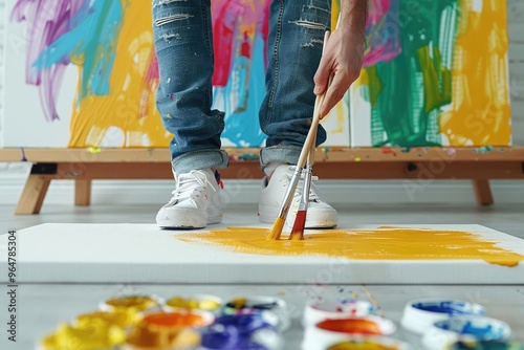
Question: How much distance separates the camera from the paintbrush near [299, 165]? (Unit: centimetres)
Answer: roughly 150.7 centimetres

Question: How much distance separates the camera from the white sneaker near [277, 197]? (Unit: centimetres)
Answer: roughly 168.7 centimetres

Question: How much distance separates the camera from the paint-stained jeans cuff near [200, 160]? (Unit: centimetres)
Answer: roughly 167.4 centimetres

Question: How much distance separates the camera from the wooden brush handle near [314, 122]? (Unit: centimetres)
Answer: roughly 150.0 centimetres

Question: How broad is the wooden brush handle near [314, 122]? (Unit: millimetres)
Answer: roughly 11 millimetres

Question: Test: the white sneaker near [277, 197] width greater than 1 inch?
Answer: yes

